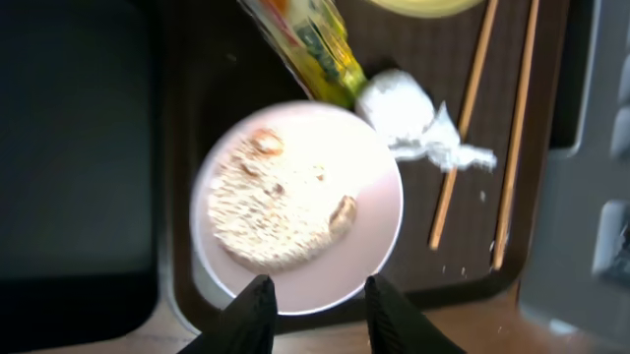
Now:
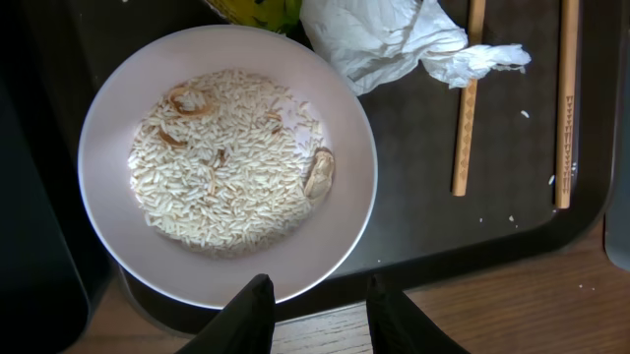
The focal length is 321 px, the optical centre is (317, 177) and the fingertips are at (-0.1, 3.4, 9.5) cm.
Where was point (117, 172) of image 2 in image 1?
[203, 189]
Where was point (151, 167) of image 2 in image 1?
[229, 190]
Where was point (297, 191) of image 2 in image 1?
[324, 226]
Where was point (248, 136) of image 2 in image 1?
[300, 178]
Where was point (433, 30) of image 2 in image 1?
[442, 131]
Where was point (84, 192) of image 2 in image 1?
[193, 203]
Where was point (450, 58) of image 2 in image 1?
[448, 148]
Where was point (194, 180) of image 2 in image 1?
[257, 205]
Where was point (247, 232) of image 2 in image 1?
[283, 253]
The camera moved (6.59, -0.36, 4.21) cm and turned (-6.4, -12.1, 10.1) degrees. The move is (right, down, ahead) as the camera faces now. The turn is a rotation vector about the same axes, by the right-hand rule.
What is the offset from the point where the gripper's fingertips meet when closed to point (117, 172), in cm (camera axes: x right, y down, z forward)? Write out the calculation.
Match in image 1: (203, 189)
Lens distortion: small
Without the rotation = (203, 189) rotated by (6.4, 12.1, -10.1) degrees = (275, 166)
Parallax in x = 275 - 117 = 158 px
Pixels from centre = 275 - 317 = -42 px
Depth = (focal length * move right - pixels from centre * move ahead) / parallax = (321 * 6.59 - (-42) * 4.21) / 158 = (2115.39 - (-176.82)) / 158 = 2292.21 / 158 = 14.5 cm
Right of the camera = (x - centre x) * depth / focal length = (117 - 317) * 14.5 / 321 = -9.0 cm
Down from the camera = (y - centre y) * depth / focal length = (172 - 177) * 14.5 / 321 = -0.2 cm
Offset = (right, down, depth) - fingertips = (-9.0, -0.2, 14.5) - (-0.1, 3.4, 9.5) = (-8.9, -3.6, 5.0) cm
Between the fingers? no
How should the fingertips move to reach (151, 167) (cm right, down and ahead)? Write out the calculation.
Match in image 1: (229, 190)
Lens distortion: small
Without the rotation = (229, 190) rotated by (6.4, 12.1, -10.1) degrees = (299, 163)
Parallax in x = 299 - 151 = 148 px
Pixels from centre = 299 - 317 = -18 px
Depth = (focal length * move right - pixels from centre * move ahead) / parallax = (321 * 6.59 - (-18) * 4.21) / 148 = (2115.39 - (-75.78)) / 148 = 2191.17 / 148 = 14.8 cm
Right of the camera = (x - centre x) * depth / focal length = (151 - 317) * 14.8 / 321 = -7.7 cm
Down from the camera = (y - centre y) * depth / focal length = (167 - 177) * 14.8 / 321 = -0.5 cm
Offset = (right, down, depth) - fingertips = (-7.7, -0.5, 14.8) - (-0.1, 3.4, 9.5) = (-7.6, -3.9, 5.3) cm
Between the fingers? no
